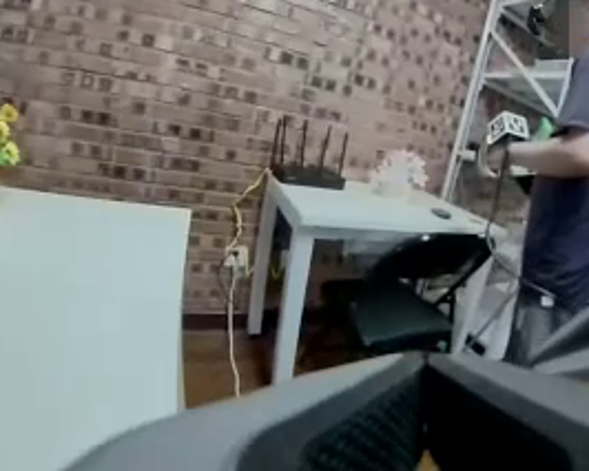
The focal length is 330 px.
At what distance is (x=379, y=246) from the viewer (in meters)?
0.99

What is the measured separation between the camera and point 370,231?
87.5 cm

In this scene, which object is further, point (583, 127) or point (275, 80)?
point (275, 80)

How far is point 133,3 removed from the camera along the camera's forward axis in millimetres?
987

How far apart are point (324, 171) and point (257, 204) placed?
0.31 metres

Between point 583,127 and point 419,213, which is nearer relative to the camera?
point 583,127

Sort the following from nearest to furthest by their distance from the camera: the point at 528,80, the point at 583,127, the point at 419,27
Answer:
1. the point at 583,127
2. the point at 528,80
3. the point at 419,27

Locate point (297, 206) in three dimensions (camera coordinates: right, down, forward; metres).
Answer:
(0.007, -0.075, 0.893)

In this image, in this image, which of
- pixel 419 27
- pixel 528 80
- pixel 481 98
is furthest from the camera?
pixel 481 98

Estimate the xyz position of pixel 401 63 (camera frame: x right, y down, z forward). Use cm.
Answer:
(42.9, -74.4, 125.8)

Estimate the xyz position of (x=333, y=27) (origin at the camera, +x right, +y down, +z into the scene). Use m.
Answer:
(0.112, -0.804, 1.152)

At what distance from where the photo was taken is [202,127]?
120.5 cm

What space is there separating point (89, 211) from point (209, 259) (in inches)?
32.03

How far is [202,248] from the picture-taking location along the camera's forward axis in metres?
1.38

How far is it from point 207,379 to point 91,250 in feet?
2.95

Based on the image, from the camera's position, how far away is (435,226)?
0.94 meters

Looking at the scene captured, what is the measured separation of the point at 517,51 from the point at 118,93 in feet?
6.07

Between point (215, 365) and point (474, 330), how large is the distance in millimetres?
1072

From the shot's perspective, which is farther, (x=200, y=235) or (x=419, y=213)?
(x=200, y=235)

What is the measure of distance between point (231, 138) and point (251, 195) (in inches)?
9.25

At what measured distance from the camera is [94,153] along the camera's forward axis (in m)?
1.15

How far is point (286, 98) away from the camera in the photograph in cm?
122.9

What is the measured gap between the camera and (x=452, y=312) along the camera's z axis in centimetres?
108.1
